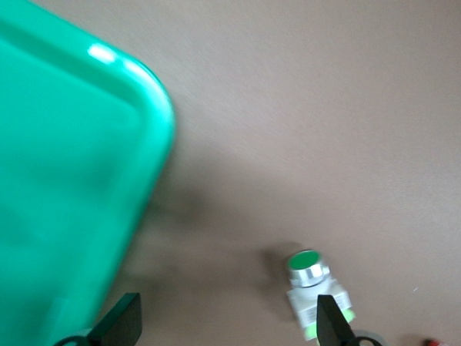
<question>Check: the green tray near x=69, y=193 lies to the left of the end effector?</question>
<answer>yes</answer>
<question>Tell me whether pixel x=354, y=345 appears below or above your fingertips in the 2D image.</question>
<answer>below</answer>
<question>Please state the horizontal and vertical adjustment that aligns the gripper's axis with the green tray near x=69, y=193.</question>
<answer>left: 10.8 cm, then up: 5.6 cm</answer>
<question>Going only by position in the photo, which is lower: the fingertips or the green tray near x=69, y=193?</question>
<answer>the fingertips</answer>
